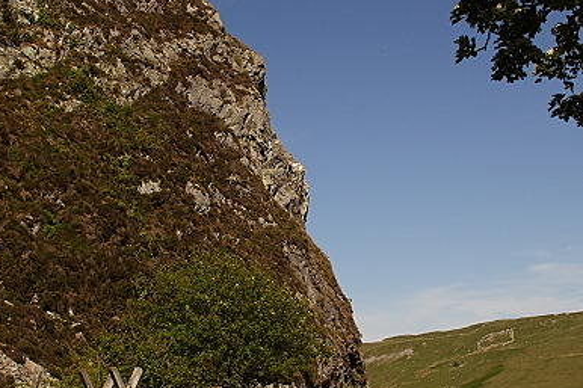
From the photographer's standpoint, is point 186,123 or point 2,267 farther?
point 186,123

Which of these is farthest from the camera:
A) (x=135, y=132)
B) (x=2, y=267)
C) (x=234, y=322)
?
(x=135, y=132)

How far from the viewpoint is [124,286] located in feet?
140

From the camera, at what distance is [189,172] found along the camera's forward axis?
5422cm

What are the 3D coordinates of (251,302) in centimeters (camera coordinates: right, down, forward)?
(-199, 535, 3398)

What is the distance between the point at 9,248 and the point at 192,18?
1406 inches

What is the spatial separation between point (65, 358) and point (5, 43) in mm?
27659

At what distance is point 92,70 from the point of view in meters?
56.4

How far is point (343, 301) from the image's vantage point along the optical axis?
62.4m

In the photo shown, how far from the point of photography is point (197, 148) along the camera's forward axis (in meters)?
57.2

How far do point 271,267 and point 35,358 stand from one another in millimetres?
21133

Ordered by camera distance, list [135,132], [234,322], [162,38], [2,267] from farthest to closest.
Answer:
[162,38], [135,132], [2,267], [234,322]

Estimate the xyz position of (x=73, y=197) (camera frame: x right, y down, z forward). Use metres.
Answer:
(-14.62, 0.23, 46.12)

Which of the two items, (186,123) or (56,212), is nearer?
(56,212)

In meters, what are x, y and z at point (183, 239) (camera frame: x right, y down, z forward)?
(-7.68, 3.23, 49.00)

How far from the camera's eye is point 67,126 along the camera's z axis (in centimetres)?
5042

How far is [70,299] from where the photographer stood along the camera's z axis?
132 ft

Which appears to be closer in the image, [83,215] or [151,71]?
[83,215]

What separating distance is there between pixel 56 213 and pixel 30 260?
4.69 metres

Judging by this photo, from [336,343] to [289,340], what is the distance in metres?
20.9

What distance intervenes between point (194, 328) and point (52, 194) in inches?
727

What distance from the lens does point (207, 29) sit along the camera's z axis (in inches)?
2712

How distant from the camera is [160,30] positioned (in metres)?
64.5
